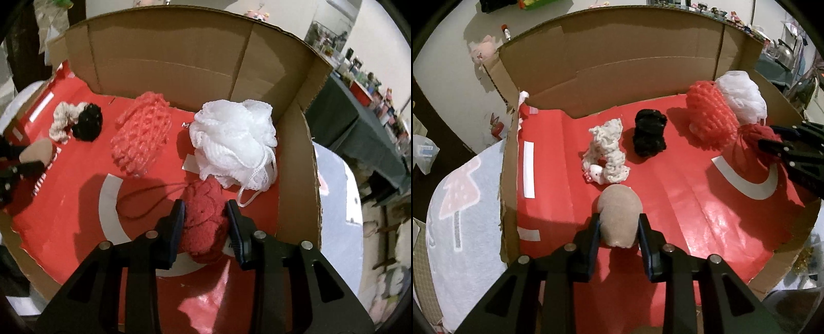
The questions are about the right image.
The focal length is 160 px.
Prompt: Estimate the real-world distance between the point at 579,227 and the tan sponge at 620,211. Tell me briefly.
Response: Somewhere around 40 millimeters.

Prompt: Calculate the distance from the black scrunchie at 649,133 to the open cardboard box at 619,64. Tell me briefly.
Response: approx 94 millimeters

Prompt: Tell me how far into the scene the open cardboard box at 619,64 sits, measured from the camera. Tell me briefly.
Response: 146 millimeters from the camera.

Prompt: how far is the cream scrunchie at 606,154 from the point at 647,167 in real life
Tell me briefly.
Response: Straight line: 50 millimeters.

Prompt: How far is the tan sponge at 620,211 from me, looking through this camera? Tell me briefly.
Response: Maybe 105 millimeters.

